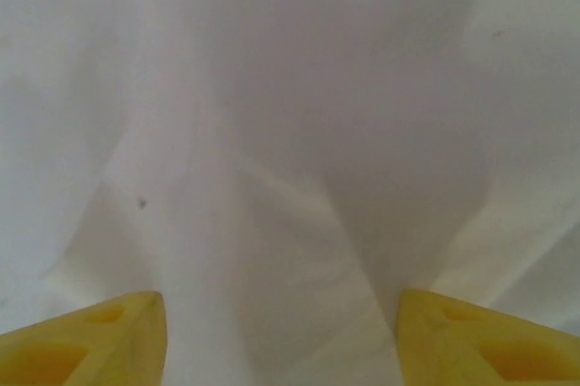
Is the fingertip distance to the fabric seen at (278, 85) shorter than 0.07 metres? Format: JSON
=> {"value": true}
